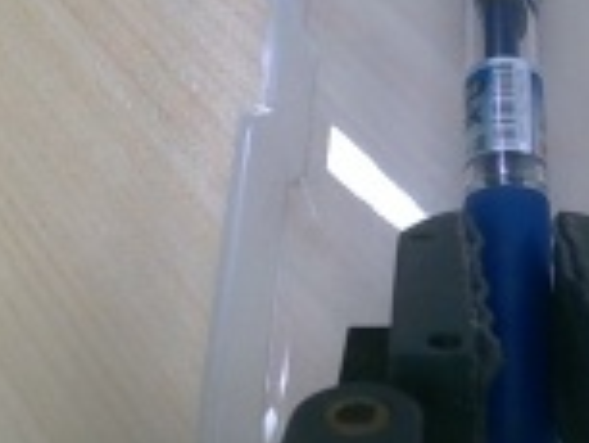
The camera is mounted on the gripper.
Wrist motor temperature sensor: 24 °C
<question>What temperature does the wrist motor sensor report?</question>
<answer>The wrist motor sensor reports 24 °C.</answer>
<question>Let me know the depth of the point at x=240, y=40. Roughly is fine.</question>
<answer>approx. 15 cm</answer>
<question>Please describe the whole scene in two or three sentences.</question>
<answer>A dark gripper at the lower right holds a blue pen with a clear upper section and a barcode label. Behind it is a clear plastic object with a raised edge and a bright reflection, resting on a light wood-grain surface.</answer>
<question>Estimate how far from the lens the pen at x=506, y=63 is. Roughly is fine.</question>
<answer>approx. 10 cm</answer>
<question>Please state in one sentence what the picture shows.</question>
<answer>The picture shows a blue pen between the dark jaws of a gripper, above a clear plastic object on a light wood-grain surface.</answer>
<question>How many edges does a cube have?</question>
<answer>Twelve edges.</answer>
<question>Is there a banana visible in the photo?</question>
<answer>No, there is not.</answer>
